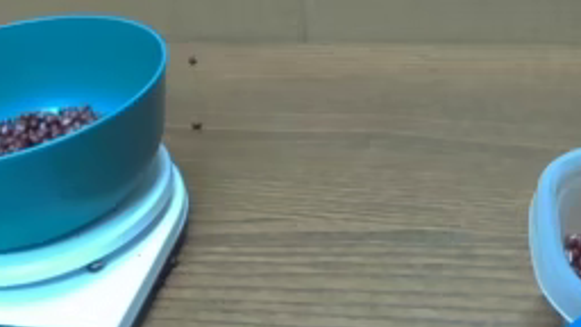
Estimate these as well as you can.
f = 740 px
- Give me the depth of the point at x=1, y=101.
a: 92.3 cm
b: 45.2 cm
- b
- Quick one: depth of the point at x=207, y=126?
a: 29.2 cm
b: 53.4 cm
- b
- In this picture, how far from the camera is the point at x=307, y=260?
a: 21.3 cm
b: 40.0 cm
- b
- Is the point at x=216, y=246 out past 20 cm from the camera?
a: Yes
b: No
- a
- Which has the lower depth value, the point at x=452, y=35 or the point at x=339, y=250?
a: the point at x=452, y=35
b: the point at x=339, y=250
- b
